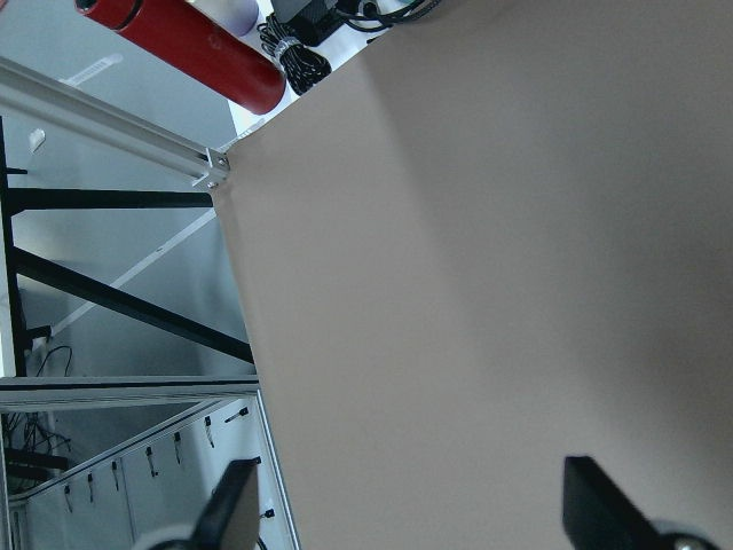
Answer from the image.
Q: From where this photo was taken, how far away is pixel 629,138 (centimeters)?
A: Roughly 38.0 centimetres.
Q: From where this photo was taken, how far away is pixel 340,330 (centimeters)?
A: Roughly 48.5 centimetres.
Q: From where this photo was taken, how far away is pixel 447,303 (centimeters)?
A: Roughly 43.4 centimetres.
Q: From where this photo was taken, how far away is pixel 646,423 (centimeters)?
A: Roughly 35.0 centimetres.
Q: From where this photo was taken, how far away is pixel 531,455 (centimeters)?
A: Roughly 38.7 centimetres.
Q: From where this photo was taken, how far away is pixel 704,285 (centimeters)?
A: Roughly 34.1 centimetres.
Q: What distance is pixel 655,424 from the camera at (centimeters)?
A: Around 34.7 centimetres.
